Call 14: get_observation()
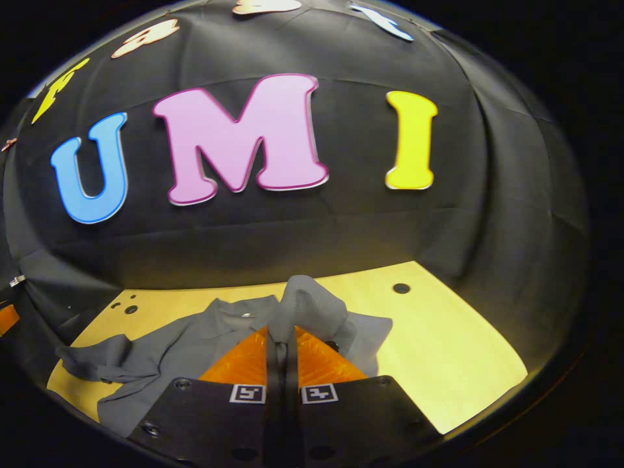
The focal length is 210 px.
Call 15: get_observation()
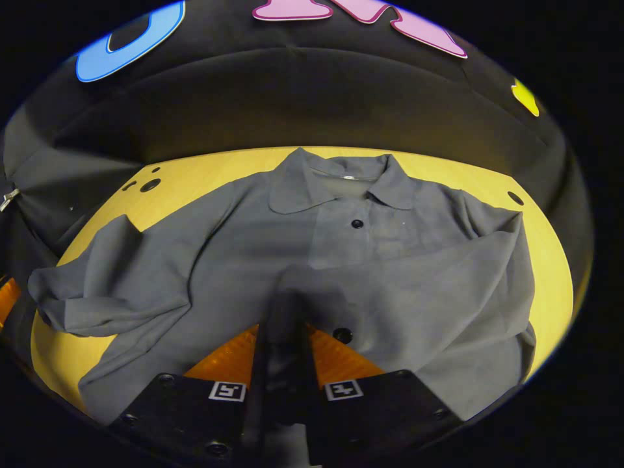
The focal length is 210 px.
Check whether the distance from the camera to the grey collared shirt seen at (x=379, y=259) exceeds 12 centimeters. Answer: Yes.
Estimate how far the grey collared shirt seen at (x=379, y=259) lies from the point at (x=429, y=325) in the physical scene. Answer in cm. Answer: About 8.9 centimeters.
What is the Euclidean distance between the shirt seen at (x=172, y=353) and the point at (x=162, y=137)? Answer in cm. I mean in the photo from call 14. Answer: About 55.0 centimeters.
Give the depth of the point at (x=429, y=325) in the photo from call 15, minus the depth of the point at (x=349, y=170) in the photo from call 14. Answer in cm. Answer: -31.3 centimeters.
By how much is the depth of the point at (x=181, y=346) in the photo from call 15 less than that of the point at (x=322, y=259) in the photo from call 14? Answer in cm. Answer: 44.2 centimeters.
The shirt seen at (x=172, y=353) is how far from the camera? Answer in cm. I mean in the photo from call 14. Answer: About 30.8 centimeters.
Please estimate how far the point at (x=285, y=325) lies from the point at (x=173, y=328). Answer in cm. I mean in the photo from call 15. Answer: About 10.8 centimeters.
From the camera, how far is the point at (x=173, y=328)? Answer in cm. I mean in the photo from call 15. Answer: About 14.2 centimeters.
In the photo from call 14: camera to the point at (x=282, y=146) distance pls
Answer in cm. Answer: About 39.2 centimeters.
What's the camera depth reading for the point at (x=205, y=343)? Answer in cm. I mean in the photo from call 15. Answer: About 13.5 centimeters.
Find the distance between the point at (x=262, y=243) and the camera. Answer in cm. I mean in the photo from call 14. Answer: About 50.5 centimeters.
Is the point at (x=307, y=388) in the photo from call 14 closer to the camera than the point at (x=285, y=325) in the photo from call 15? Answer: Yes.
